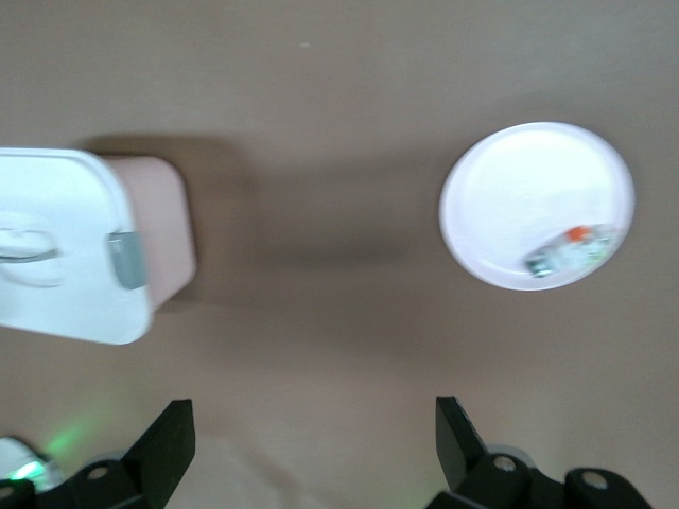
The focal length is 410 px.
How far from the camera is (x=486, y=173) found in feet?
1.478

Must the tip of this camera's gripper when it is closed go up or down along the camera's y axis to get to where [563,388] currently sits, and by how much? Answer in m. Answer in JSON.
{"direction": "down", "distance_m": 0.107}

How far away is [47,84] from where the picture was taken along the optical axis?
586 mm

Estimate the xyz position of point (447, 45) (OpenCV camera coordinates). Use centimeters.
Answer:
(10.9, -22.0, 42.4)

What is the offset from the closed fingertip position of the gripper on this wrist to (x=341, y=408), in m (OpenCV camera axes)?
(0.009, 0.175, 0.466)

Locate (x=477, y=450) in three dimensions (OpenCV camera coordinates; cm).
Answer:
(3.8, 5.4, 11.4)

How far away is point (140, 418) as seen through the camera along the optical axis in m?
0.785

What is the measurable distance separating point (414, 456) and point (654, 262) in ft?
1.365

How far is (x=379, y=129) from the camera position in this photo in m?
0.473

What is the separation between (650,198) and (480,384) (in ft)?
0.968

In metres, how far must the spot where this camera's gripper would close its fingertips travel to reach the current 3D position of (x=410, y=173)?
0.363

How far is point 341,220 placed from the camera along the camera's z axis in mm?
524

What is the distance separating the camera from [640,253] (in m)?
0.437

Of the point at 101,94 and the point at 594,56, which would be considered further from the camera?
the point at 101,94

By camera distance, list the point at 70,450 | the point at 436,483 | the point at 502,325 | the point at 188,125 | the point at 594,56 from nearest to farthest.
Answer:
the point at 594,56 → the point at 502,325 → the point at 188,125 → the point at 436,483 → the point at 70,450

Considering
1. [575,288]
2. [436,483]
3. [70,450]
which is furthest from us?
[70,450]

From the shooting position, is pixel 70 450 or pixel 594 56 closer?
pixel 594 56

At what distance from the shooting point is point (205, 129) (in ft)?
1.764

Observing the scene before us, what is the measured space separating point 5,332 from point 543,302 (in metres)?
0.982

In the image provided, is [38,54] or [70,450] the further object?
[70,450]

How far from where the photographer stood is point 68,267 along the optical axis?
0.481 metres

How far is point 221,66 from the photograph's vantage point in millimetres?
502

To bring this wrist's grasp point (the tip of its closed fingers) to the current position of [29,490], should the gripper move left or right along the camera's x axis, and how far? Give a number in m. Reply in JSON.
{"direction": "left", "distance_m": 0.064}

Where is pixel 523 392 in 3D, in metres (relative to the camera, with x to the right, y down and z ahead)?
(0.236, 0.178, 0.531)

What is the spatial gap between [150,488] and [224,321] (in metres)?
0.541

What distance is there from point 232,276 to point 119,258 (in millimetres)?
182

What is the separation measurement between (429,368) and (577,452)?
0.723 ft
